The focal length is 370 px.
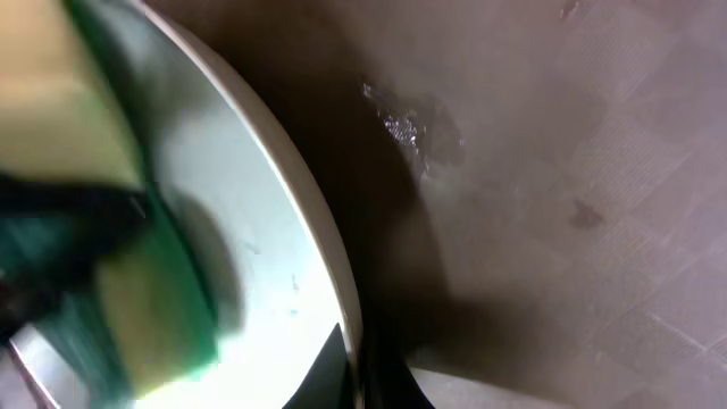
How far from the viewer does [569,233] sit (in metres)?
0.070

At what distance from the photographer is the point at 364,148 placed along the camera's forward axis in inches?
3.26

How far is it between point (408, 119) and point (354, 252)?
0.117 ft

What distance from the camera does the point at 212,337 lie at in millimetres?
118

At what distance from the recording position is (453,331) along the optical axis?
8.7 cm

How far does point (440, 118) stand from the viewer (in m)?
0.074

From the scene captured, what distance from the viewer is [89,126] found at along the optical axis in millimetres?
94

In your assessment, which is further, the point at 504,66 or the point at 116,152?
the point at 116,152

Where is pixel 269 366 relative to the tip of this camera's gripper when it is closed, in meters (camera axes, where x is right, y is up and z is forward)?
(-0.028, -0.017, 0.021)

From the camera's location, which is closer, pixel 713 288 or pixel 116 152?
pixel 713 288

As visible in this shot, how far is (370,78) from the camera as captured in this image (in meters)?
0.077

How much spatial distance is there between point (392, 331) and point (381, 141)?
0.049 metres

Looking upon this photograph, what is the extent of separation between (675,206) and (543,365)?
0.136 ft

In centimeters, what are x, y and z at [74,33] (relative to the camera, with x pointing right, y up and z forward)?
(-7.1, 4.2, 9.1)

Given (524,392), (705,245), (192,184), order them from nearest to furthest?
1. (705,245)
2. (524,392)
3. (192,184)

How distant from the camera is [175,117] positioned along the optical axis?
9.9 cm

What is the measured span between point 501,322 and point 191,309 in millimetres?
89

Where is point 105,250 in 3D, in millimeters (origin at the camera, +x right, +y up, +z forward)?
(-67, -12, 96)

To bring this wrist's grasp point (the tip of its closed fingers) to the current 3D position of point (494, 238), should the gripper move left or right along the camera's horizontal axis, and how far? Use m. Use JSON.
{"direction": "right", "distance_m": 0.028}

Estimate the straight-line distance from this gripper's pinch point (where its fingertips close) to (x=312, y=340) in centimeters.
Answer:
1.5

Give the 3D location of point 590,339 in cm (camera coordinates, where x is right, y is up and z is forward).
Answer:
(4.6, -2.7, 7.4)

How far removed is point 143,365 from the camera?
0.102 meters

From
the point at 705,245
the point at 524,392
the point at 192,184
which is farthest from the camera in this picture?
the point at 192,184

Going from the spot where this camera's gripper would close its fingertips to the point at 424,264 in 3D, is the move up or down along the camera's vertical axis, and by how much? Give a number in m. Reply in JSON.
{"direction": "up", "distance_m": 0.021}

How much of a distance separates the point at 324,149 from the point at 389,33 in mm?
29

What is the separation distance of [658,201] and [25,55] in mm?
137
